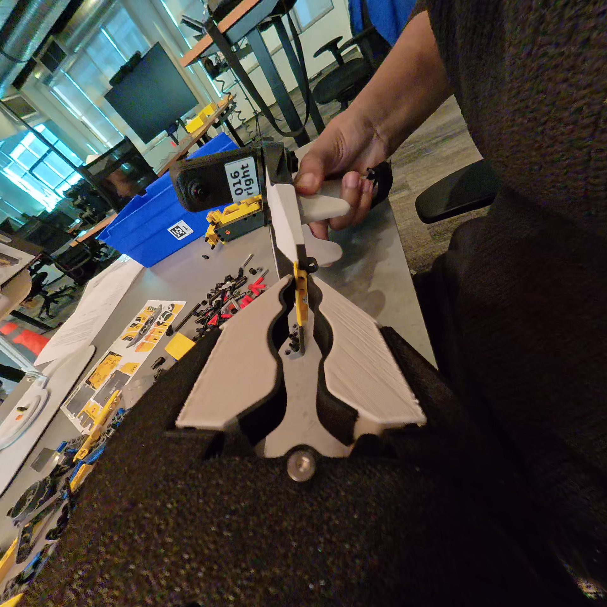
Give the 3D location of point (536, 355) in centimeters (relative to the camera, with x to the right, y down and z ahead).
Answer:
(12.7, 2.8, 13.9)

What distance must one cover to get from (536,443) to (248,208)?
39.8 centimetres

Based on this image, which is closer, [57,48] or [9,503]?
[9,503]

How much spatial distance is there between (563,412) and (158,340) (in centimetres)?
39.3

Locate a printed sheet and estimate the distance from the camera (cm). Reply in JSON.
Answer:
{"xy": [137, 345], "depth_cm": 36.6}

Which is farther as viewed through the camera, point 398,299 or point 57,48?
point 57,48

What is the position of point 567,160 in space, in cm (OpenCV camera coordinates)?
(10.3, -5.6, 9.9)

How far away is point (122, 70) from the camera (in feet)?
14.869

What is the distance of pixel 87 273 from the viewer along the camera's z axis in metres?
3.724

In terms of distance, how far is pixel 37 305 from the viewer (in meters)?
4.292

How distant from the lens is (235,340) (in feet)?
0.291

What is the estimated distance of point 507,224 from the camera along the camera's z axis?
0.179 m

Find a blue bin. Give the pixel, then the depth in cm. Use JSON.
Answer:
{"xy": [154, 226], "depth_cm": 49.2}

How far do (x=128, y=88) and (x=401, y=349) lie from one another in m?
6.909

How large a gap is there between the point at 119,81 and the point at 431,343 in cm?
693.9

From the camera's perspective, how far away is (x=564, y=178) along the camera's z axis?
104 millimetres

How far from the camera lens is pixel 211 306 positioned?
321 mm

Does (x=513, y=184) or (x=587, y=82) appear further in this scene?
(x=513, y=184)

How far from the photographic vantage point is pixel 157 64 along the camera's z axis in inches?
176.63
